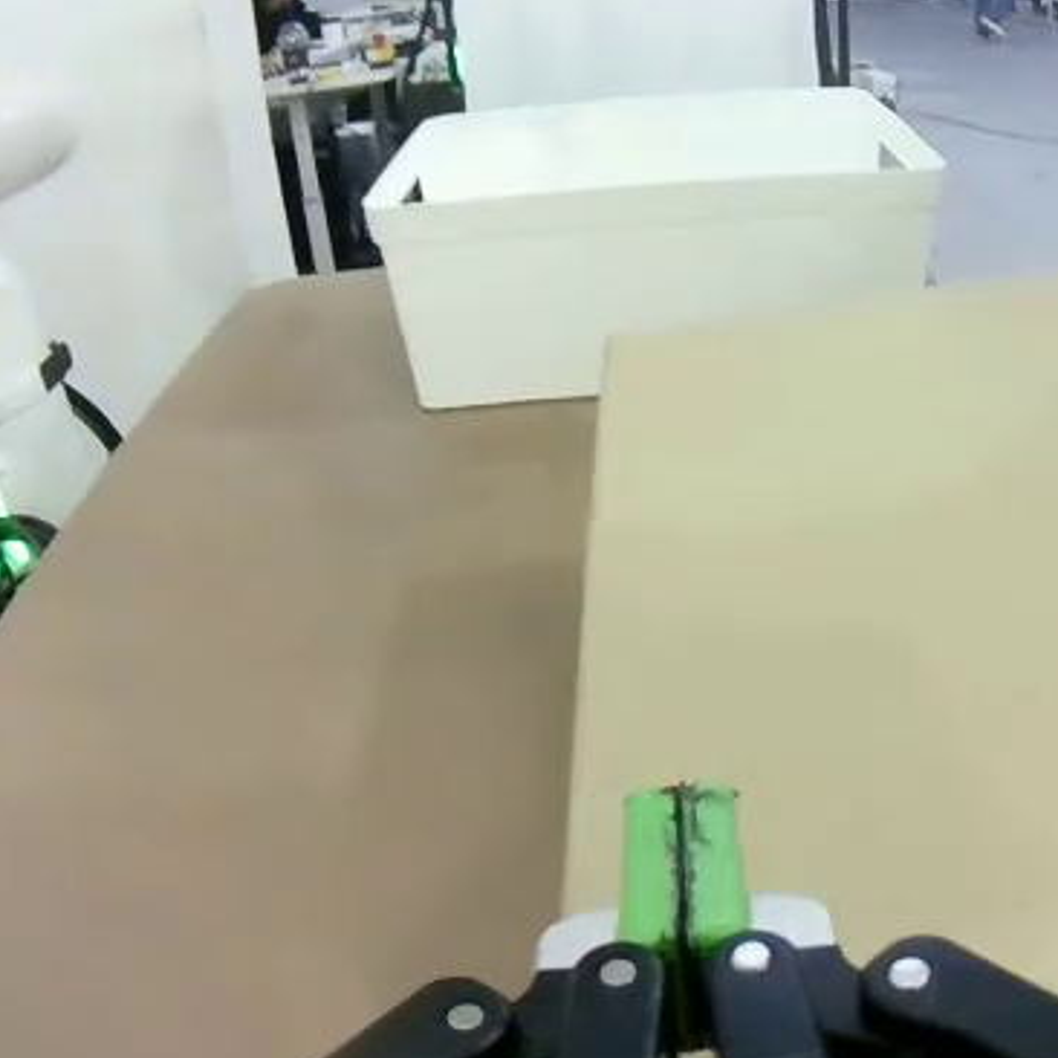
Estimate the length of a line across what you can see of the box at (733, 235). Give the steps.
Actual size ~ 33.1 cm
Opposite edges: (387, 267), (931, 217)
Apparent size = sqrt((931 - 387)**2 + (267 - 217)**2) = 546 px
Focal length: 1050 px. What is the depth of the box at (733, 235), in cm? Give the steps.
Depth = focal length * actual size / apparent size = 1050 * 33.1 / 546 = 63.7 cm
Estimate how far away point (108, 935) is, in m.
0.334
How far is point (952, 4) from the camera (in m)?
4.891
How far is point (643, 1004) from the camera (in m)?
0.090
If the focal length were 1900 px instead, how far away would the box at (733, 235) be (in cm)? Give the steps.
Depth = focal length * actual size / apparent size = 1900 * 33.1 / 546 = 115.2 cm
